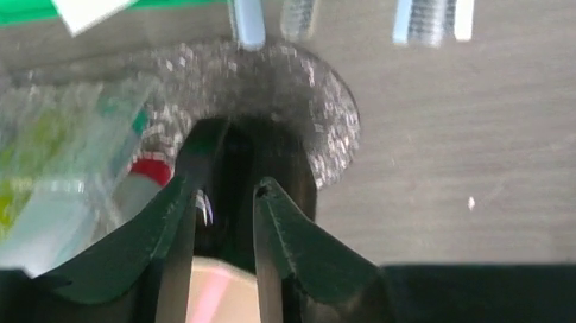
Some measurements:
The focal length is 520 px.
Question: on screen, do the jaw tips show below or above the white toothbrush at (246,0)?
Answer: In the photo, the jaw tips are below the white toothbrush at (246,0).

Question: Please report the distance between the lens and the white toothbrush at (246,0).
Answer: Roughly 18.8 centimetres from the viewpoint.

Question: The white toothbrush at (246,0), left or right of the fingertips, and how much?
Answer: Close to 0.9 centimetres to the right.

